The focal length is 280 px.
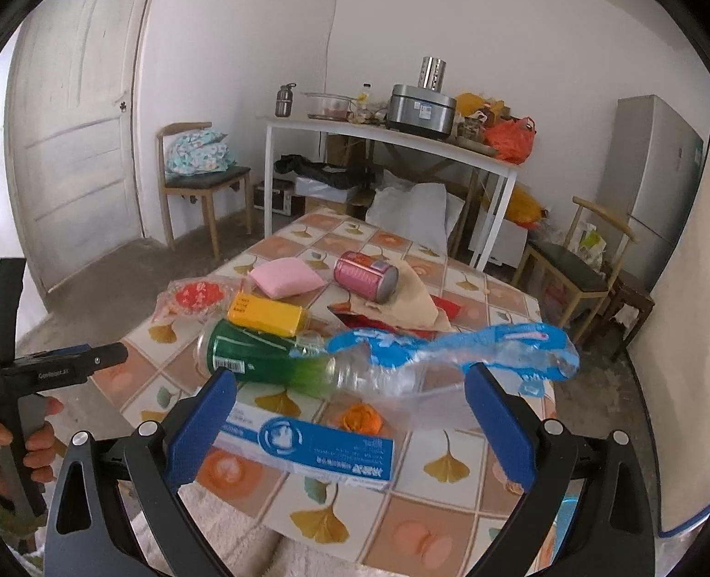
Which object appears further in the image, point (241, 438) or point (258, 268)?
point (258, 268)

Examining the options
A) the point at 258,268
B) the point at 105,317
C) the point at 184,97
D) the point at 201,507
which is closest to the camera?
the point at 201,507

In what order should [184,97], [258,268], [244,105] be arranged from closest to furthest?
[258,268], [184,97], [244,105]

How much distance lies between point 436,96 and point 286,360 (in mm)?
1103

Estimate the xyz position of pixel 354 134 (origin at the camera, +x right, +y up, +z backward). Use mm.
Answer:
(1, 636, -1050)

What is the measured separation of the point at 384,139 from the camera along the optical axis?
3.324 feet

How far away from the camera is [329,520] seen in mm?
189

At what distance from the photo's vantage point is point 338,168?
4.929 ft

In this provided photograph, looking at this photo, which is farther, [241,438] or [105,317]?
[105,317]

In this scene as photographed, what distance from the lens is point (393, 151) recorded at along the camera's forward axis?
189.6 cm

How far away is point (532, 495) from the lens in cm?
4.2

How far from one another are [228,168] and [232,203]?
528mm

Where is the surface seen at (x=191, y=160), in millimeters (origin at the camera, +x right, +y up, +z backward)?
(-858, 679, -1209)

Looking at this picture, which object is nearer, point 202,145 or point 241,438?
point 241,438

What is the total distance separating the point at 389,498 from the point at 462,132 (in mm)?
1237

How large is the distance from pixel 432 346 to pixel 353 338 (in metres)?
0.082

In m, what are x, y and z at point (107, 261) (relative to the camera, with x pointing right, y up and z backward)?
(-1.450, 0.163, -1.189)

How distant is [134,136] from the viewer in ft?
3.577

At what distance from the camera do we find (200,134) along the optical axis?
1.243 m

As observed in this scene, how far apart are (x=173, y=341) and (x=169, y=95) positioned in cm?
162.4

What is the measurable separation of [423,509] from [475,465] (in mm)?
81

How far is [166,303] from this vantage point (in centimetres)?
35.5

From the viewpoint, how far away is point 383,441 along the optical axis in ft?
0.773
